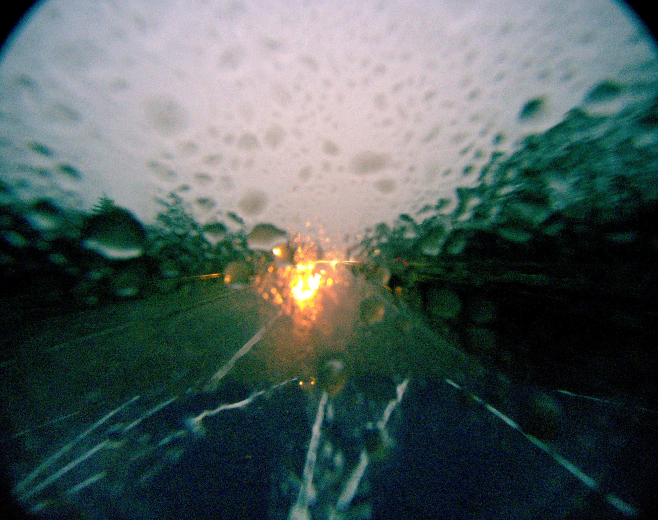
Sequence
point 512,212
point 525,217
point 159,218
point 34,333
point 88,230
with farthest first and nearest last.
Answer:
point 159,218 > point 512,212 > point 525,217 > point 88,230 > point 34,333

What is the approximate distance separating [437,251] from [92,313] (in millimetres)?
67173

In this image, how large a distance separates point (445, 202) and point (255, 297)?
75086 millimetres

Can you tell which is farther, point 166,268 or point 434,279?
point 166,268

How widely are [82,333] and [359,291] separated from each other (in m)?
9.83

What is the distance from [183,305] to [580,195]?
170 ft

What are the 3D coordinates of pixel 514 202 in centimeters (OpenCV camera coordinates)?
(2927, -958, 3670)

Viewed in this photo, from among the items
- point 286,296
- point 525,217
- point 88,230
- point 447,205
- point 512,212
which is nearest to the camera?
point 286,296

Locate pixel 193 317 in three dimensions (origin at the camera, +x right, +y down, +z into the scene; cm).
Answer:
(-441, 176, 744)

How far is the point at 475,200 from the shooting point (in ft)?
166

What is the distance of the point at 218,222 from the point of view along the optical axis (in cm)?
5904

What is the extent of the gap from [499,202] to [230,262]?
163 feet

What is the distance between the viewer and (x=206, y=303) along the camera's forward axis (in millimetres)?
10038

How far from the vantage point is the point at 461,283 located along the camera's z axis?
8.11 meters

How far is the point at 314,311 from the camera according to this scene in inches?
298

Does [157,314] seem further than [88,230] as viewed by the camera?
No

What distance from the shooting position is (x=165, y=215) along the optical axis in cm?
7345

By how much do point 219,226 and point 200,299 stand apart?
54381 mm

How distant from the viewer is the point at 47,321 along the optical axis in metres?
7.42

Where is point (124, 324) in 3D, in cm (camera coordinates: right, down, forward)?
(-605, 182, 678)

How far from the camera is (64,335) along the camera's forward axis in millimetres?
5829

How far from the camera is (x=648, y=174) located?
21027 millimetres

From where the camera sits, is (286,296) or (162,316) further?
(286,296)
